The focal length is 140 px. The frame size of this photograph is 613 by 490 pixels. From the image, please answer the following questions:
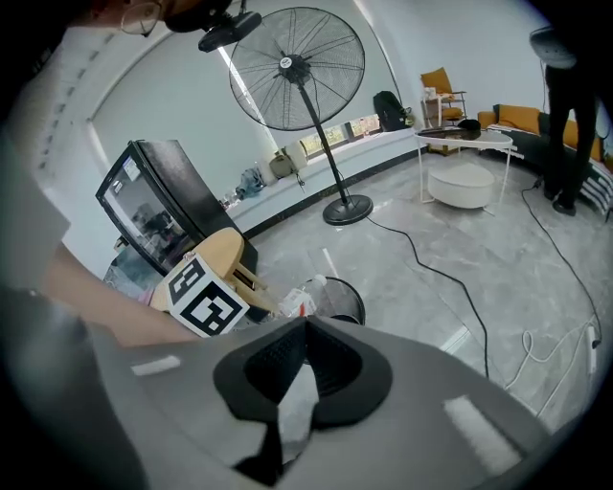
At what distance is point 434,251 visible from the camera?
575 mm

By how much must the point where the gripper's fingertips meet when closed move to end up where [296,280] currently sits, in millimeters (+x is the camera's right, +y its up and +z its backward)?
(-31, -142, -731)

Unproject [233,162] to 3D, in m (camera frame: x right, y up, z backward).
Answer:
(-0.715, 0.879, -1.284)

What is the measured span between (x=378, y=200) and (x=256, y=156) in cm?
125.4

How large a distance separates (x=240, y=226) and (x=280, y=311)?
1353 millimetres

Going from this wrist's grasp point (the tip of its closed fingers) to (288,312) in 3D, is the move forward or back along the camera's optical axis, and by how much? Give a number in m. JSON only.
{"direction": "forward", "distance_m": 0.160}

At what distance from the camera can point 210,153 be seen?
3.830 feet

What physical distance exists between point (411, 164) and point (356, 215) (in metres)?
1.199

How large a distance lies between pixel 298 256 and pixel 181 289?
0.863 meters

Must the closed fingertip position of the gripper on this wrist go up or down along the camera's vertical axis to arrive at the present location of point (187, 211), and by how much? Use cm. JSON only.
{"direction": "up", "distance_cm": 23.8}

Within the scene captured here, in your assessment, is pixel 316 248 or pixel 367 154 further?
pixel 367 154

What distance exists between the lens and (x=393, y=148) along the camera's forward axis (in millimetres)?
1317

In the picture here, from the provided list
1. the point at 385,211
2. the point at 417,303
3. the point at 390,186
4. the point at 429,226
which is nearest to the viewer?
the point at 417,303

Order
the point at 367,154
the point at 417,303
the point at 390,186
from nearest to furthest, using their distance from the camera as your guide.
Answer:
the point at 417,303 < the point at 390,186 < the point at 367,154

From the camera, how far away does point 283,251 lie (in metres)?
1.110

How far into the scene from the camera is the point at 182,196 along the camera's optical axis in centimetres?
59.9

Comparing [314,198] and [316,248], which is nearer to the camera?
[316,248]

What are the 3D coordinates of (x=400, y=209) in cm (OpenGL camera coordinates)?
(68.7, 27.2, -89.2)

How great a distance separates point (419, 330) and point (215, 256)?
0.745 m

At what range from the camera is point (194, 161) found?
3.790ft

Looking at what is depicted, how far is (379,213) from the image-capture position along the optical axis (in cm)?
95.3

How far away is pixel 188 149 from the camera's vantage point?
3.513ft

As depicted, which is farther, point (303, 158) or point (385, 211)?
point (303, 158)

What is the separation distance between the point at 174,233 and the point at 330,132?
5.728ft

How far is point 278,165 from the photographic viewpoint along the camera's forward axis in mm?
1194

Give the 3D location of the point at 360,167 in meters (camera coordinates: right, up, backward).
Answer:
(0.616, 0.854, -1.382)

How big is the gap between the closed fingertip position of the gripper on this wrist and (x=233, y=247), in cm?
36.9
